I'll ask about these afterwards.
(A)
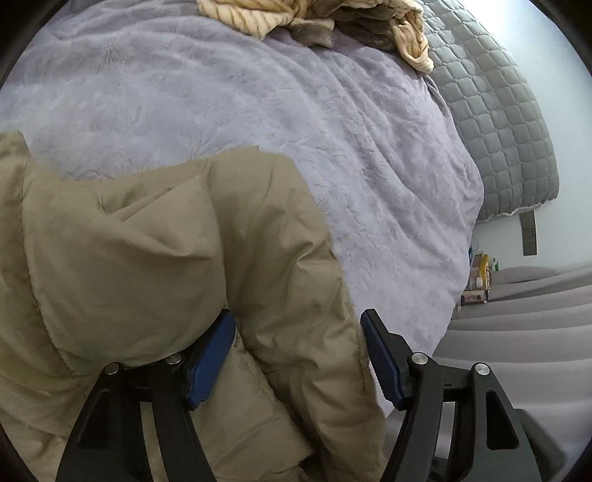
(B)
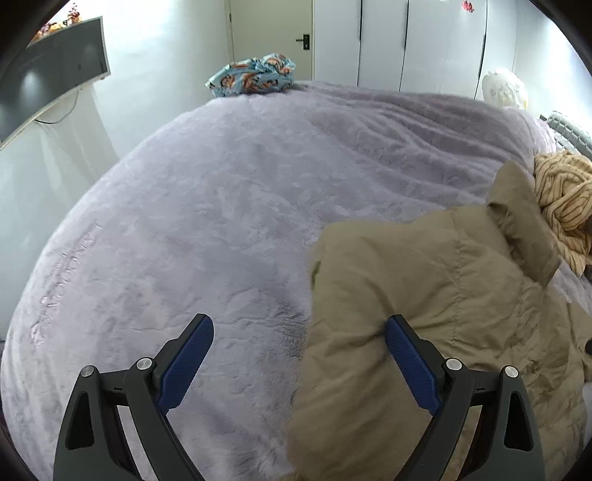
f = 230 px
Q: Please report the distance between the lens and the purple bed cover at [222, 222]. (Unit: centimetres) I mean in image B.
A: 28.4
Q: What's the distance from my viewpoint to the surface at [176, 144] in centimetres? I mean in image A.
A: 19.7
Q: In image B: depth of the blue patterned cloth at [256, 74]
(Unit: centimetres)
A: 72.8
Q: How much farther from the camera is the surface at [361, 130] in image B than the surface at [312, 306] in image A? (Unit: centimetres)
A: 28.3
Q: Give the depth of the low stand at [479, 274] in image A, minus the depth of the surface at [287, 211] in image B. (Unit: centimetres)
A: 57.3
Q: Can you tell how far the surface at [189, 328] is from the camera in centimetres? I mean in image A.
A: 7.9
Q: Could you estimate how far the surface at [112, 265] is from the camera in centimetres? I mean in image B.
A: 25.8
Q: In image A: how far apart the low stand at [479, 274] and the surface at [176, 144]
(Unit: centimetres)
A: 128.1
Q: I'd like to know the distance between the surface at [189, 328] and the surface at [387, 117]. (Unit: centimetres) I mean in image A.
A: 50.0
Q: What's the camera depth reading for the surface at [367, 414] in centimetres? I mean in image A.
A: 8.8
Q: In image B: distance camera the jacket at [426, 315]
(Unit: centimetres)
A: 12.5
